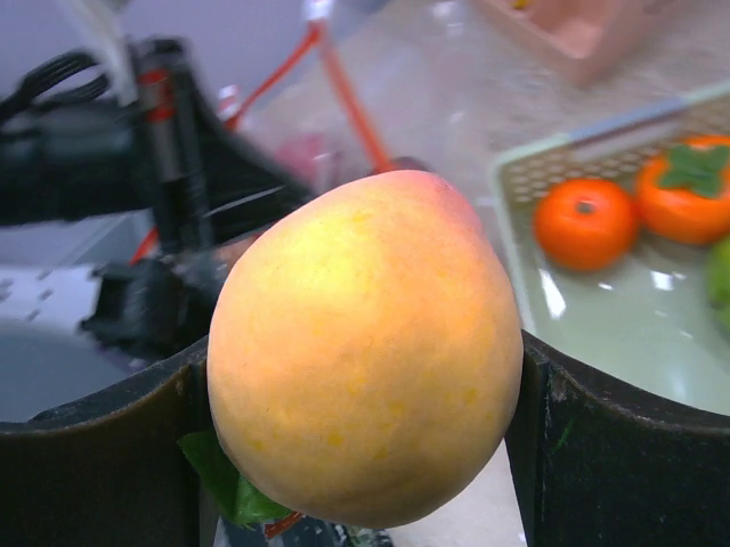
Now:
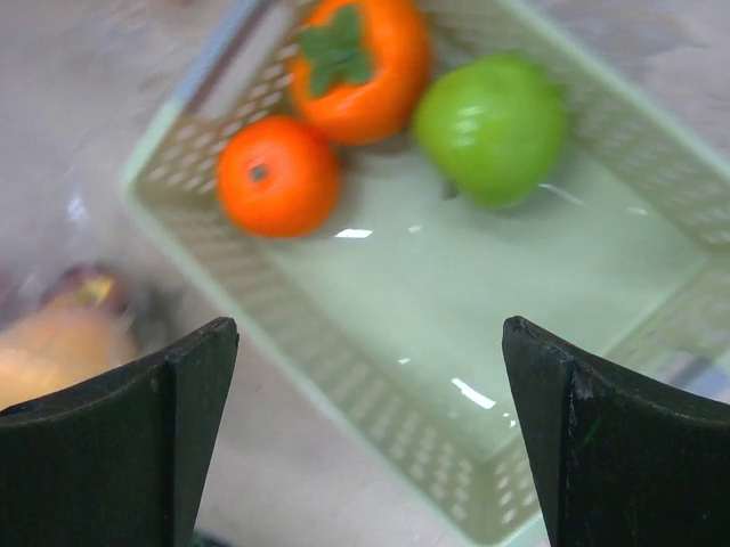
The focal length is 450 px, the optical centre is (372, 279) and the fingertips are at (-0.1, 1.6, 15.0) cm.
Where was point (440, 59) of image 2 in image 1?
out of view
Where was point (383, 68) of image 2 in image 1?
[727, 196]
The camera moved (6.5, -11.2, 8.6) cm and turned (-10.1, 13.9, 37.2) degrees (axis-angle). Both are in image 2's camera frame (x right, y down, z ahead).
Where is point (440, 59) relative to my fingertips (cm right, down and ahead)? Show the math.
In image 1: out of view, so can't triangulate
Depth ≈ 28.3 cm
Right of the camera ≈ 4.3 cm
Down from the camera ≈ -14.0 cm
Offset = (right, down, depth) - fingertips = (4.3, -14.0, 28.3) - (-0.1, 1.6, 15.0) = (4.4, -15.6, 13.3) cm
Is that point where the fingertips would close? no
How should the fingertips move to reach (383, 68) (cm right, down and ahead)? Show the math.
In image 1: (727, 196)
Lens distortion: small
Corrected for the turn = (727, 196) rotated by (10.1, -13.9, -37.2) degrees = (468, -29)
Disparity in y = -29 - 68 = -97 px
Pixels from centre = -29 - 279 = -308 px
Depth = (focal length · move down - pixels from centre · move ahead) / disparity = (450 · (-11.2) - (-308) · 8.6) / (-97) = (-5040 - (-2648.8)) / (-97) = -2391.2 / (-97) = 24.7 cm
Right of the camera = (x - centre x) · depth / focal length = (383 - 372) · 24.7 / 450 = 0.6 cm
Down from the camera = (y - centre y) · depth / focal length = (68 - 279) · 24.7 / 450 = -11.6 cm
Offset = (right, down, depth) - fingertips = (0.6, -11.6, 24.7) - (-0.1, 1.6, 15.0) = (0.7, -13.2, 9.7) cm
Is that point where the fingertips would close? no
